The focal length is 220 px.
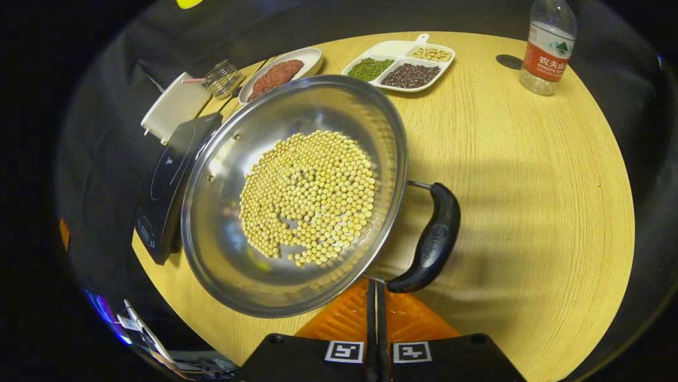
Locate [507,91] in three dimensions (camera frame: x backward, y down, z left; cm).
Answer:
(-19.9, -15.7, -22.0)

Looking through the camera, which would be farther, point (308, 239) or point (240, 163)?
point (240, 163)

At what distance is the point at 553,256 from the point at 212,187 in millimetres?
396

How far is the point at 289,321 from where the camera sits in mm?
194

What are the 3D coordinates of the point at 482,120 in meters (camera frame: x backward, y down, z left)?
(-0.199, -0.094, -0.162)

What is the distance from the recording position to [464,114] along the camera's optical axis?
21.2cm

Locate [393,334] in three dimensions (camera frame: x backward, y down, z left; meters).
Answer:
(-0.076, 0.074, -0.021)

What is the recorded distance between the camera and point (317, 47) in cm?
45.4

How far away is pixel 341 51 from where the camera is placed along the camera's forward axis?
15.59 inches

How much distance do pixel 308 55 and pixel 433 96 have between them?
0.333 meters

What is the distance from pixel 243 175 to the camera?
27.5 centimetres

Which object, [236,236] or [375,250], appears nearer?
[375,250]

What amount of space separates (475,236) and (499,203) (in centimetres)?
4.3

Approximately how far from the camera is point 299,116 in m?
0.257

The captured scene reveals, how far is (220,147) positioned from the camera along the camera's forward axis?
0.265 metres

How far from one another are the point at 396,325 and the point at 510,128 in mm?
248

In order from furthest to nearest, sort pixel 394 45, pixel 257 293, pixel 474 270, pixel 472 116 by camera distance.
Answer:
1. pixel 394 45
2. pixel 472 116
3. pixel 257 293
4. pixel 474 270

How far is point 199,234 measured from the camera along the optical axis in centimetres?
22.4

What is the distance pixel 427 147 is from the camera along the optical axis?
0.702 ft

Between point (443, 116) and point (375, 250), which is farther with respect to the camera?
point (443, 116)

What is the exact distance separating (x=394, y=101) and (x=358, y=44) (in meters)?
0.271

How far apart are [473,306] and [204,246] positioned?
0.940 feet

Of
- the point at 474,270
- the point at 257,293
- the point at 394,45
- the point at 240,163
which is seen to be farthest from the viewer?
the point at 394,45
